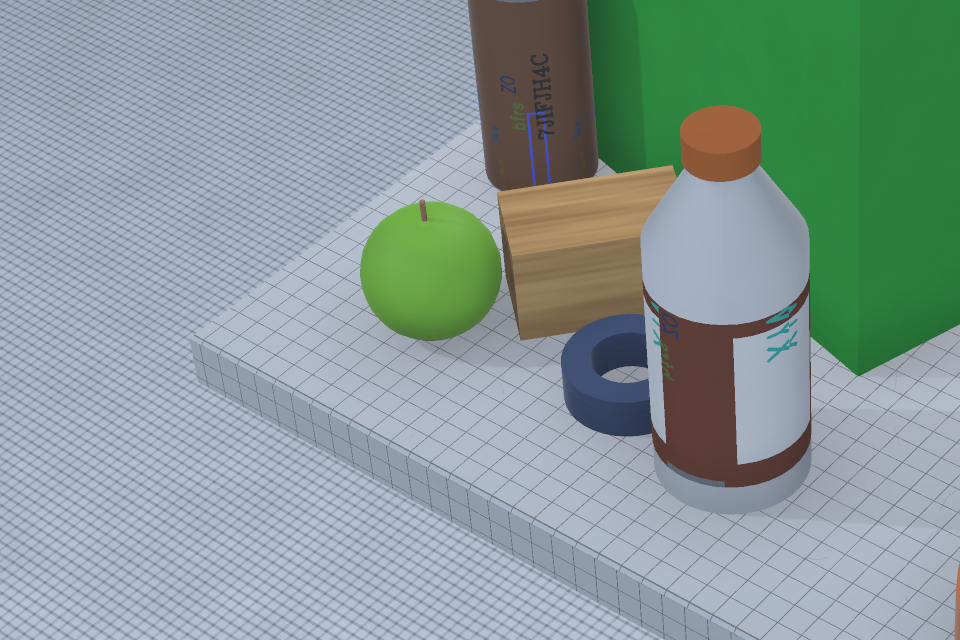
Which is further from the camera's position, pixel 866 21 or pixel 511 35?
pixel 511 35

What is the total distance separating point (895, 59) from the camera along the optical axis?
1.038 m

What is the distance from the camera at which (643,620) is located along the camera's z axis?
1067 millimetres

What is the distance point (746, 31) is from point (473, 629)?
0.960 m

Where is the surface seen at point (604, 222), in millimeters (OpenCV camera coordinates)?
(53, -42, 1149)

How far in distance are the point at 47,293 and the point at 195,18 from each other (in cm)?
42.5

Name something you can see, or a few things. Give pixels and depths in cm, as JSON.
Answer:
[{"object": "block", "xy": [577, 248], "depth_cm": 113.9}]

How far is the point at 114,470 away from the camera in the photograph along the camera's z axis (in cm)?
214.7

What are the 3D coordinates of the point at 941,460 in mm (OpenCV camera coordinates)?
(187, 57, 1088)

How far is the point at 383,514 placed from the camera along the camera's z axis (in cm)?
208.2

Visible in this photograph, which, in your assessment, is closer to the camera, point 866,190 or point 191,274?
point 866,190

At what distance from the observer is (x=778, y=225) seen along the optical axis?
1.004 metres

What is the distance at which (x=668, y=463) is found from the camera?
1076 millimetres

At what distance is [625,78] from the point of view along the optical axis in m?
1.205

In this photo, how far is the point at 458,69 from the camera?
2533 mm

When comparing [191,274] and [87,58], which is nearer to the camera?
[191,274]

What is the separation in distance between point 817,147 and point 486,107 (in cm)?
19.2

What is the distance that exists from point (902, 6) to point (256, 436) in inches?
47.60
